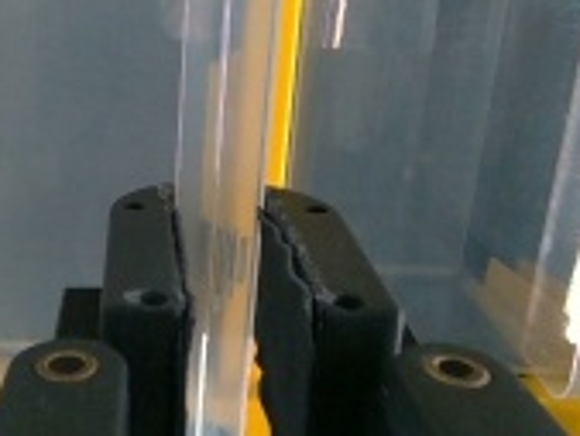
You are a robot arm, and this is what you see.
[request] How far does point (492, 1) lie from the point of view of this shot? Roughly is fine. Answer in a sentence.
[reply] The estimated depth of point (492, 1) from the camera is 180 millimeters.
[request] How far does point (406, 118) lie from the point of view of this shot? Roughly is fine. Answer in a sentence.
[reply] The estimated depth of point (406, 118) from the camera is 188 millimeters.
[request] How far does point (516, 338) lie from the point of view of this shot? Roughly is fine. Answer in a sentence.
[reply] The estimated depth of point (516, 338) from the camera is 209 millimeters.
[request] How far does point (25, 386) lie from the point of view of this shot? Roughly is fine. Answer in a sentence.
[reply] The estimated depth of point (25, 386) from the camera is 63 millimeters.
